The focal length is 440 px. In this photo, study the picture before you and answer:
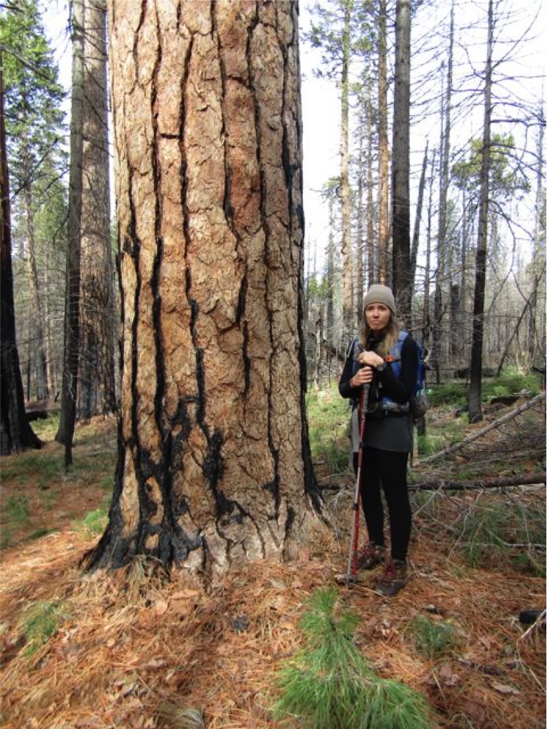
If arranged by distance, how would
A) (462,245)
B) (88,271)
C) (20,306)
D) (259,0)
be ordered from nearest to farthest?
1. (259,0)
2. (462,245)
3. (88,271)
4. (20,306)

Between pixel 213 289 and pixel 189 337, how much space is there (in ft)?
0.94

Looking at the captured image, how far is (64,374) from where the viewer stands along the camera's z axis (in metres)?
7.15

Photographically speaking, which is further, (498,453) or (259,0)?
(498,453)

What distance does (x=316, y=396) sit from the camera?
590 inches

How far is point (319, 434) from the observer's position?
812cm

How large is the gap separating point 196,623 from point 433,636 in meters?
1.08

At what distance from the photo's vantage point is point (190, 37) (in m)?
2.21

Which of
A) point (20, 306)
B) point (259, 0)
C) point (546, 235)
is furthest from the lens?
point (20, 306)

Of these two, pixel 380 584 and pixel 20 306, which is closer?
pixel 380 584

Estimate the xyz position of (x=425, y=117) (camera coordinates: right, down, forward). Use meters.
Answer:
(2.69, -4.36, 7.76)

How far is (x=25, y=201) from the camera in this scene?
2395cm

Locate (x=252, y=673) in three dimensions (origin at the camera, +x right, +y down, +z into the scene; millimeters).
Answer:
(-87, 1272, 1809)

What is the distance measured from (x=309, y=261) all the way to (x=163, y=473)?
42546 mm

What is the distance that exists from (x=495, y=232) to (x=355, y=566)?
9.37 metres

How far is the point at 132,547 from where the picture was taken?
2424 mm

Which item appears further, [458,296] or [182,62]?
[458,296]

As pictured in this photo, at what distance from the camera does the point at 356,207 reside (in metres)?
20.3

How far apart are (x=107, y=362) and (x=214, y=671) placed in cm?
917

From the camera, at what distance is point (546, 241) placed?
6.26m

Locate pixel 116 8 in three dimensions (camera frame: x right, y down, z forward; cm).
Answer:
(-86, -195, 241)

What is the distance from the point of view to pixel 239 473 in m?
2.42

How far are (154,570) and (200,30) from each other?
110 inches
